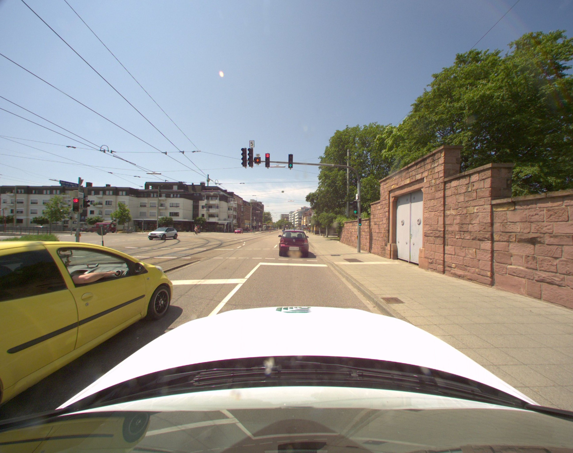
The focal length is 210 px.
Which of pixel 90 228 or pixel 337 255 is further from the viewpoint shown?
pixel 90 228

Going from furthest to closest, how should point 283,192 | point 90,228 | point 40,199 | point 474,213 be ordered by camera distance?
1. point 40,199
2. point 90,228
3. point 283,192
4. point 474,213

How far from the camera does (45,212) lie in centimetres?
5145

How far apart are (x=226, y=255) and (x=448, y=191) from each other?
10.4m

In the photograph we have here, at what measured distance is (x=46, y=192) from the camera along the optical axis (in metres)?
61.2

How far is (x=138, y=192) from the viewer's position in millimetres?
64091

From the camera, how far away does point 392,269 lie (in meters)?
7.28

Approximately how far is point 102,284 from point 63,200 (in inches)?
3373

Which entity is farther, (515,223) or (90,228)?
(90,228)

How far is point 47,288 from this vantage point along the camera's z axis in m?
2.16

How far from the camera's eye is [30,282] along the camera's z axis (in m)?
2.11

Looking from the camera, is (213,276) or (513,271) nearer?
(513,271)

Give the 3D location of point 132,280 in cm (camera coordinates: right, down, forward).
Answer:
(-226, 78, 306)

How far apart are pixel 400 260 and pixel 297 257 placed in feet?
16.0

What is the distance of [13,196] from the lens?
60669 millimetres

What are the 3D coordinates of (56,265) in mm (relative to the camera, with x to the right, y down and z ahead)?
(-2365, 402, 2164)

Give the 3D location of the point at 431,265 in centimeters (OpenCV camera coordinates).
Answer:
(461, 129, 702)

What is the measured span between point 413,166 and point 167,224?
6406cm

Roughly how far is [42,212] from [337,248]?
238 feet

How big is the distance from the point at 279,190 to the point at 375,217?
3044 cm

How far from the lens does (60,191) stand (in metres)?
60.6

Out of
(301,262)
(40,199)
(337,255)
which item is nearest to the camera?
(301,262)

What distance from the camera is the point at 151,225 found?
64.1 meters
